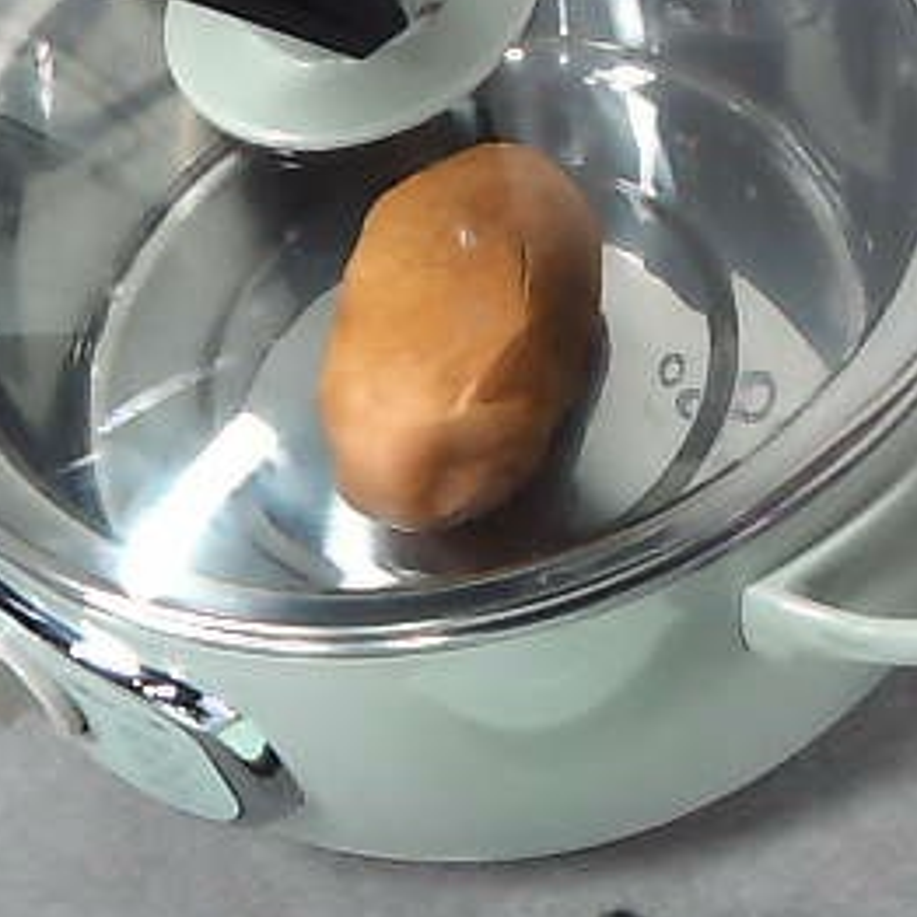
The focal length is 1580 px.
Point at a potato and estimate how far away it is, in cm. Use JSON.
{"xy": [463, 334], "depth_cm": 33.2}
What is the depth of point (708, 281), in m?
0.39
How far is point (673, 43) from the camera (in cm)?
37.8
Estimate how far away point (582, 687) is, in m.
0.28
